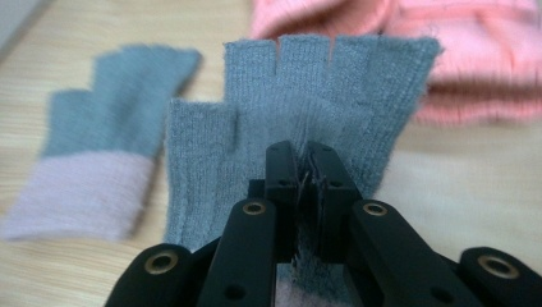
1. camera distance: the surface at (x=128, y=15) less than the surface at (x=35, y=221)?
nope
2. i need the depth for the surface at (x=362, y=225)
Roughly is fine.
about 6 cm
3. Find the distance between the surface at (x=263, y=91) and the surface at (x=362, y=225). Roughly is fine.
about 7 cm
4. Range to the surface at (x=433, y=136)? Roughly is fine.
about 17 cm
5. Tell me if the surface at (x=109, y=50) is beyond 60 cm from the camera.
nope
